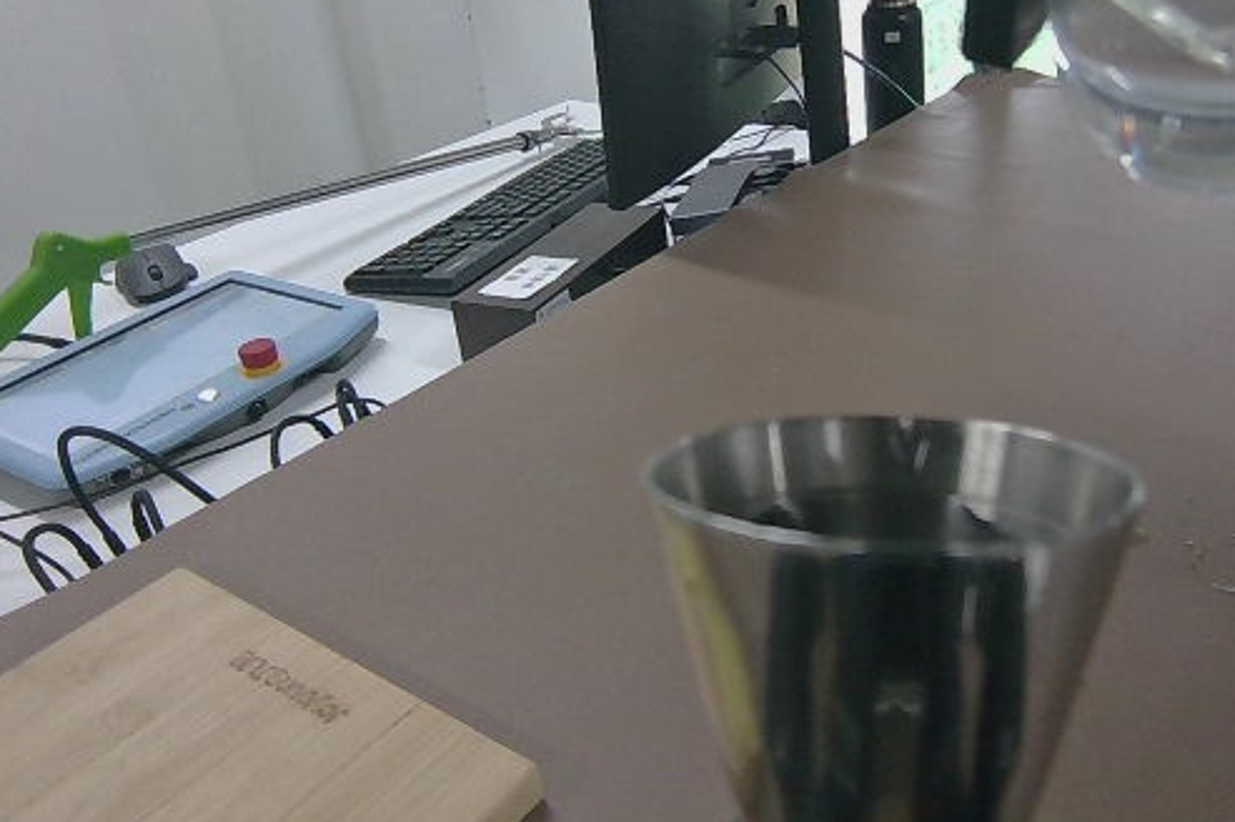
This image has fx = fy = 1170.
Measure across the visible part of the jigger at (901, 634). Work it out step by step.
Real size ≈ 3.5 cm
Endpoints: (687, 634), (1093, 634)
Apparent size = 1093 − 687 = 406 px
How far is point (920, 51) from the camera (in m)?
1.320
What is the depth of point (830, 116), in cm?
110.2
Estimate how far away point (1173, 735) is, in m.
0.435
